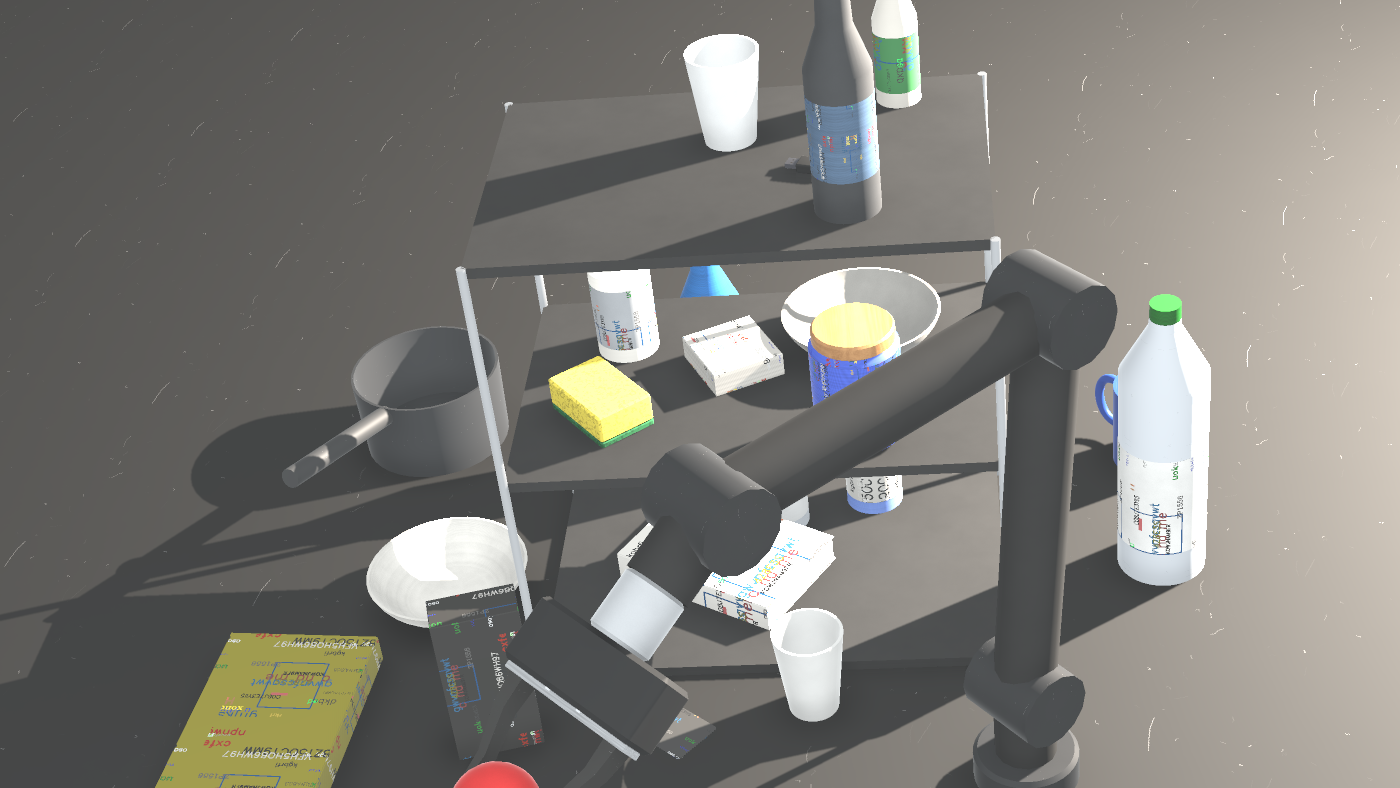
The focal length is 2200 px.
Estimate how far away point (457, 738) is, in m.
2.104
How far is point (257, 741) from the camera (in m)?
2.130
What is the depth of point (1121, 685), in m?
2.108
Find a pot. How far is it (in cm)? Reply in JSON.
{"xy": [418, 384], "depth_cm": 262.3}
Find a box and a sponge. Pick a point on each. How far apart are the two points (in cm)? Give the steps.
Box: at (733, 355), depth ≈ 215.1 cm
Sponge: at (601, 401), depth ≈ 209.3 cm
Gap in the image plane ≈ 13.4 cm
Depth gap = 215.1 − 209.3 = 5.8 cm
Distance = √(gap in the image plane² + depth gap²) = √(13.4² + 5.8²) = 14.6 cm
